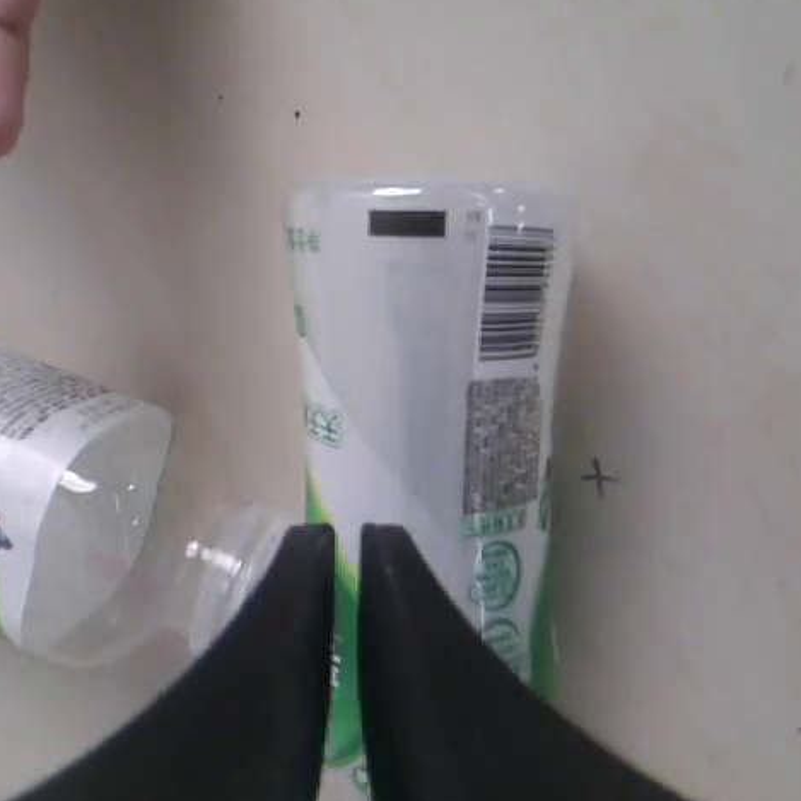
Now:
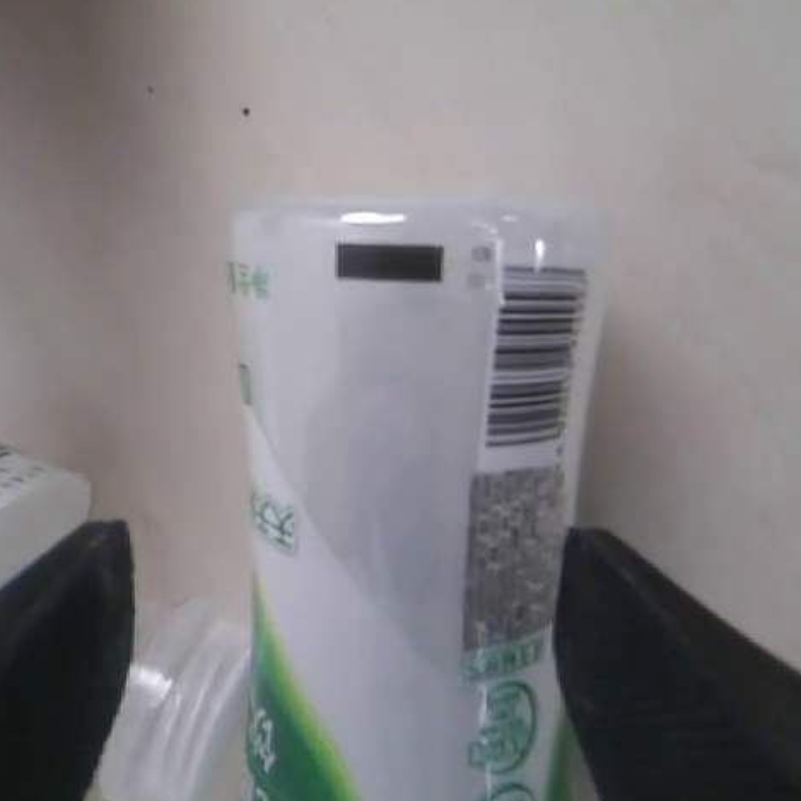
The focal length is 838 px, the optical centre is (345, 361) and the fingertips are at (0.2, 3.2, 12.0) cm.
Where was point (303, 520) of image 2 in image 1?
[345, 420]
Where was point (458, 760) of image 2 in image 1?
[460, 598]
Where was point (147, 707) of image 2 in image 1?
[223, 583]
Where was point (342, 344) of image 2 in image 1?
[373, 284]
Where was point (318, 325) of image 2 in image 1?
[356, 271]
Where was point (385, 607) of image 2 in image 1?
[406, 482]
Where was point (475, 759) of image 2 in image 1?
[473, 597]
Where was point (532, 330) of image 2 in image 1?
[512, 273]
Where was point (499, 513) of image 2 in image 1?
[489, 411]
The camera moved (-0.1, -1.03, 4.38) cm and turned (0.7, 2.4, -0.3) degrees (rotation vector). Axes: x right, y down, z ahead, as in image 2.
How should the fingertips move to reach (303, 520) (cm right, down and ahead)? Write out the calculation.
In image 1: (345, 420)
Lens distortion: small
With the camera's turn undone = (345, 420) rotated by (-0.7, -2.4, 0.3) degrees = (310, 430)
Disparity in y = 430 − 520 = -90 px
Pixels from centre = 430 − 361 = 69 px
Depth = (focal length × move down − pixels from centre × move ahead) / disparity = (838 × (-1.03) − 69 × 4.38) / (-90) = (-863.14 − 302.22) / (-90) = -1165.36 / (-90) = 12.9 cm
Right of the camera = (x − centre x) × depth / focal length = (303 − 345) × 12.9 / 838 = -0.6 cm
Down from the camera = (y − centre y) × depth / focal length = (520 − 361) × 12.9 / 838 = 2.4 cm
From the fingertips = (right, down, depth) − fingertips = (-0.6, 2.4, 12.9) − (0.2, 3.2, 12.0) = (-0.8, -0.8, 0.9) cm
Between the fingers? maybe
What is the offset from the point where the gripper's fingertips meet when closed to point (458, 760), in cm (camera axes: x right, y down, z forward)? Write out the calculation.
In image 1: (460, 598)
Lens distortion: small
With the camera's turn undone = (460, 598) rotated by (-0.7, -2.4, 0.3) degrees = (423, 608)
Disparity in y = 608 − 760 = -152 px
Pixels from centre = 608 − 361 = 247 px
Depth = (focal length × move down − pixels from centre × move ahead) / disparity = (838 × (-1.03) − 247 × 4.38) / (-152) = (-863.14 − 1081.86) / (-152) = -1945 / (-152) = 12.8 cm
Right of the camera = (x − centre x) × depth / focal length = (458 − 345) × 12.8 / 838 = 1.7 cm
Down from the camera = (y − centre y) × depth / focal length = (760 − 361) × 12.8 / 838 = 6.1 cm
From the fingertips = (right, down, depth) − fingertips = (1.7, 6.1, 12.8) − (0.2, 3.2, 12.0) = (1.5, 2.9, 0.8) cm
Between the fingers? no
